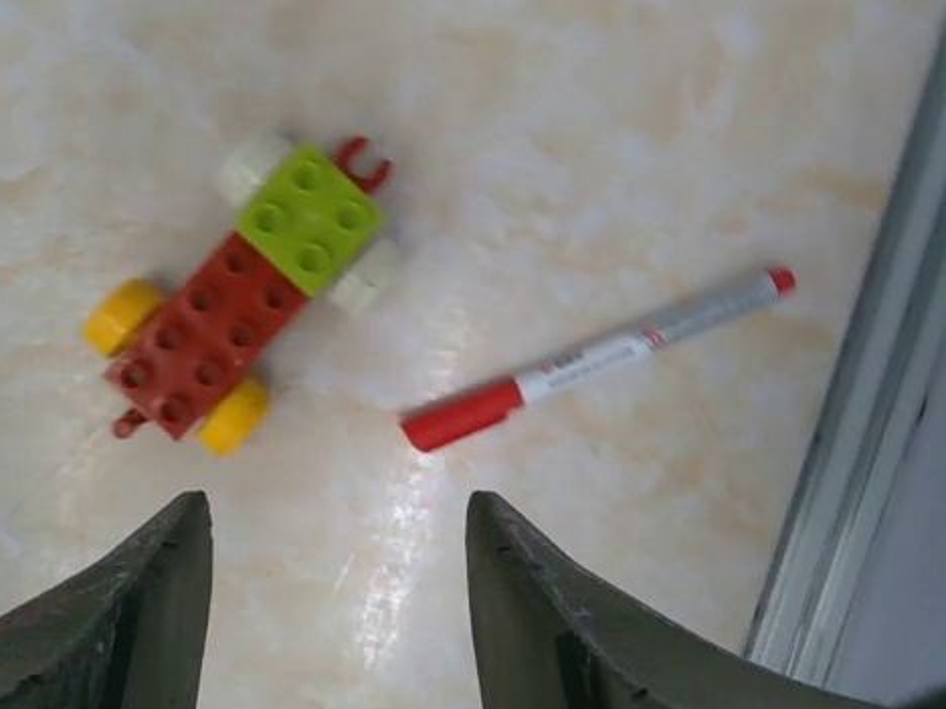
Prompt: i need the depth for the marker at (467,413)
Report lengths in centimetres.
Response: The marker sits about 29.7 centimeters away.

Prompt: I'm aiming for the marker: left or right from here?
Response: That's right.

